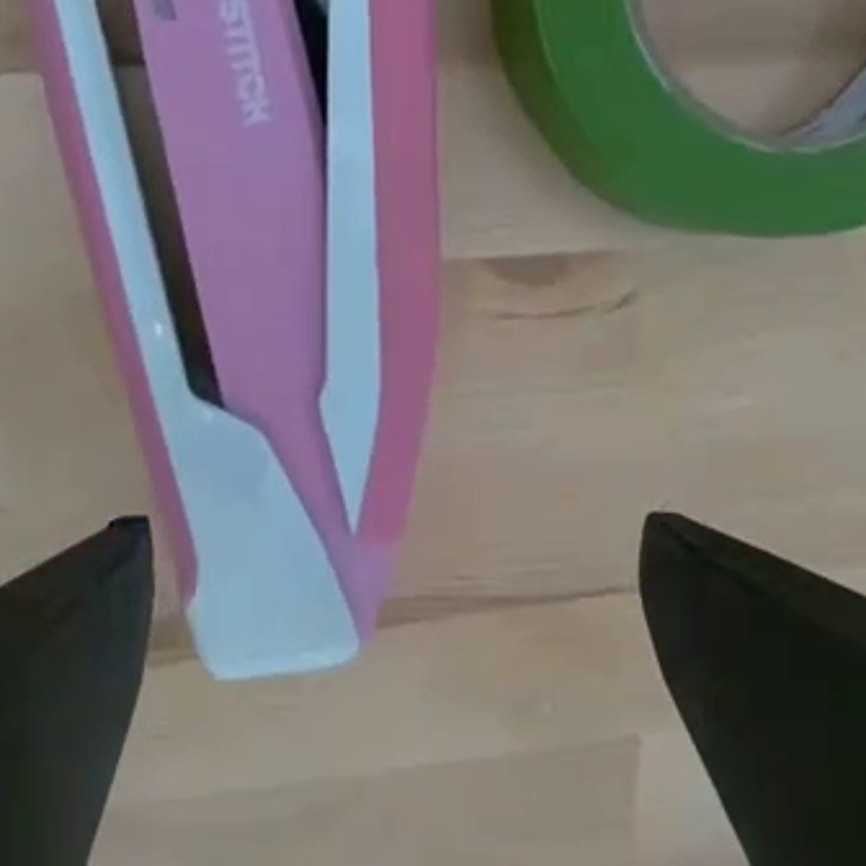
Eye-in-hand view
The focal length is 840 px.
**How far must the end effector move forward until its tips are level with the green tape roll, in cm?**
8.9 centimetres

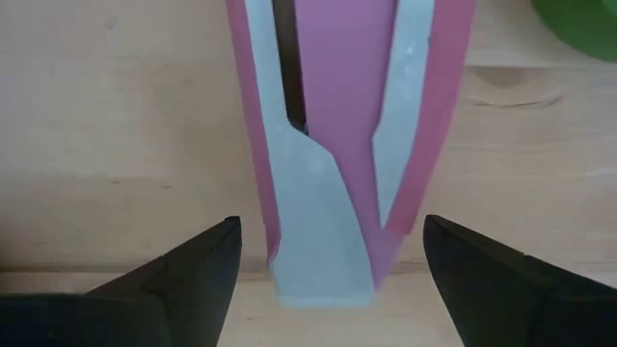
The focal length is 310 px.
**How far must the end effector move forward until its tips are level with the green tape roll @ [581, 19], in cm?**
1.8 centimetres

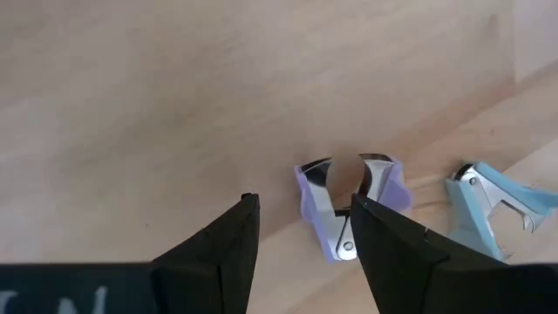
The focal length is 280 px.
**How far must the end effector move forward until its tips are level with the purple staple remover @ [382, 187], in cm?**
1.2 centimetres

